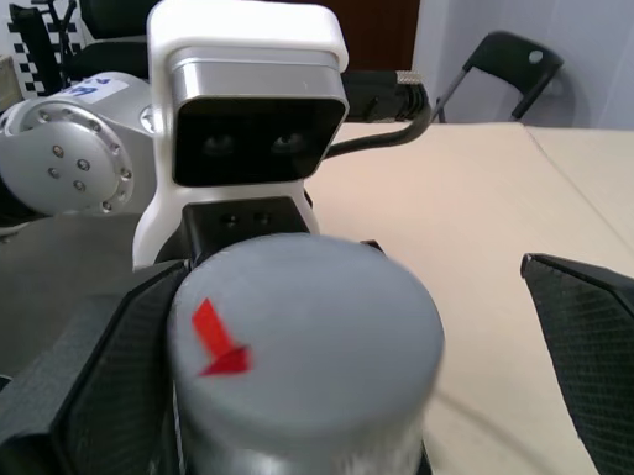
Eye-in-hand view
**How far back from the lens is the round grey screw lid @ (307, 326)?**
3.1 inches

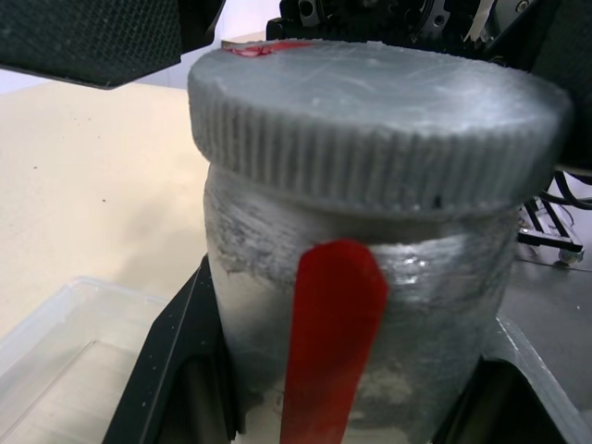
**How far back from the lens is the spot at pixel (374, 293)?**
2.2 inches

